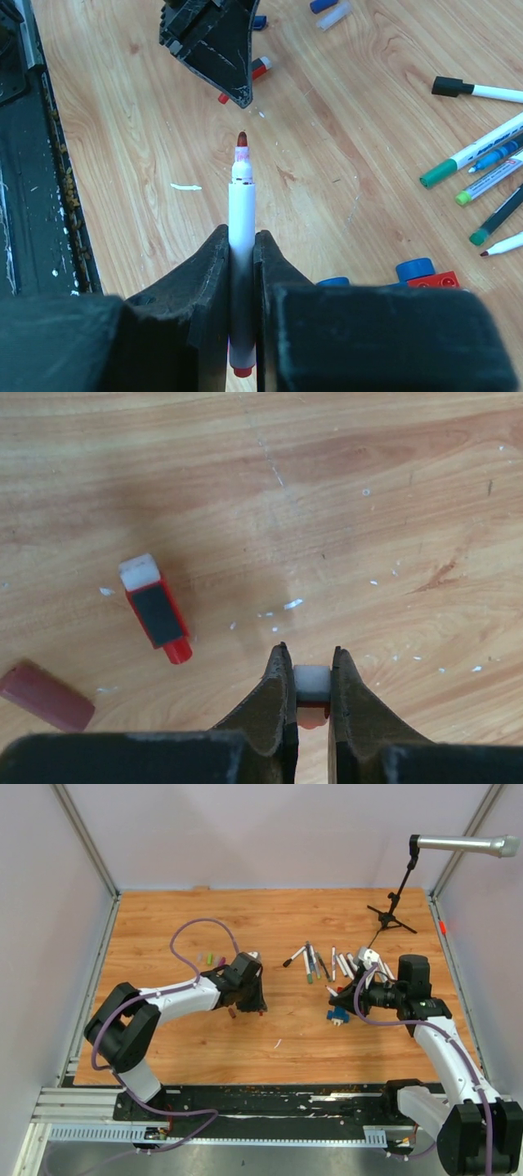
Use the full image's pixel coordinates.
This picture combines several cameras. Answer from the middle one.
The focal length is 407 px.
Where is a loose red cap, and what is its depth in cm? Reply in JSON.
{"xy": [45, 697], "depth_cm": 13.9}
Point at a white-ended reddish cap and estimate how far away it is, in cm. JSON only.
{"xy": [313, 692], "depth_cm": 10.9}
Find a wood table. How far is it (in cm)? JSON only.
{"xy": [403, 493], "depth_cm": 17.0}
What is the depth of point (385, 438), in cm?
15.7
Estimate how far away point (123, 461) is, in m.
0.126
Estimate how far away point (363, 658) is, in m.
0.197
